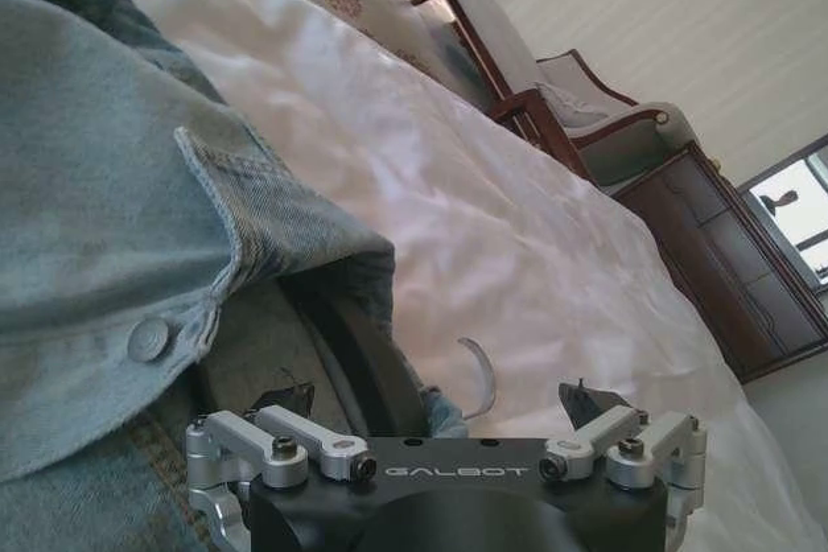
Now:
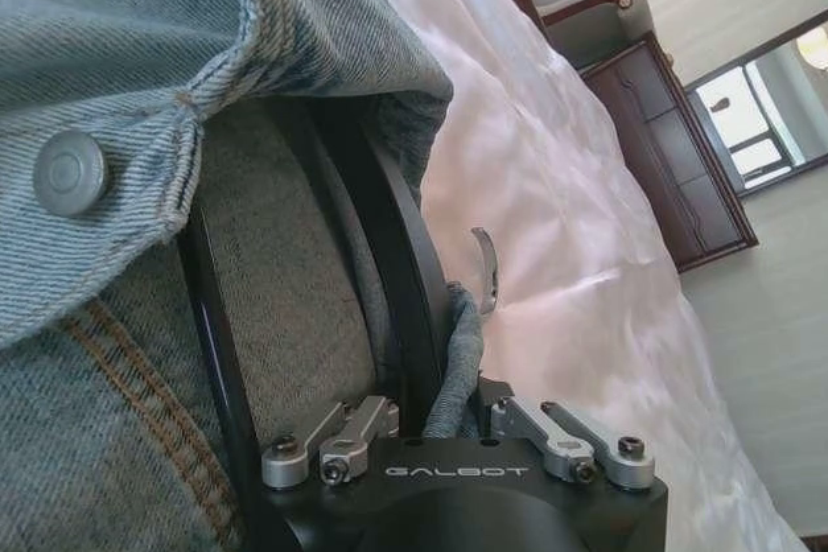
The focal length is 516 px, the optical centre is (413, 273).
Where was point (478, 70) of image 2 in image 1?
[480, 217]
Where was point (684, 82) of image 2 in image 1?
[736, 184]
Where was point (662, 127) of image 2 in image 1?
[718, 229]
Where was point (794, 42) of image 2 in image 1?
out of view
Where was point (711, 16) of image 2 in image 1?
[753, 121]
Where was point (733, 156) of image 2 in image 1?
[803, 253]
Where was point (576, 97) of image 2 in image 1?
[602, 217]
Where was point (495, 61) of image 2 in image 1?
[504, 203]
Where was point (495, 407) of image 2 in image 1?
hidden
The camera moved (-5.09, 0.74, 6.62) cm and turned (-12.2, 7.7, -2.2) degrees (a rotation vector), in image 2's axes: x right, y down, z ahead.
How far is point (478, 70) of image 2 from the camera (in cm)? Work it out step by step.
In image 1: (480, 217)
Lens distortion: small
Corrected for the turn = (480, 217) rotated by (12.2, -7.7, 2.2) degrees = (416, 104)
Parallax in x = 416 − 478 = -62 px
Pixels from centre = 416 − 413 = 3 px
Depth = (focal length × move right − pixels from centre × move ahead) / parallax = (516 × (-5.09) − 3 × 6.62) / (-62) = (-2626.44 − 19.86) / (-62) = -2646.3 / (-62) = 42.7 cm
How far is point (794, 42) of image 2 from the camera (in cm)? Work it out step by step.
In image 1: out of view, so can't triangulate
Estimated depth ≈ 240.6 cm
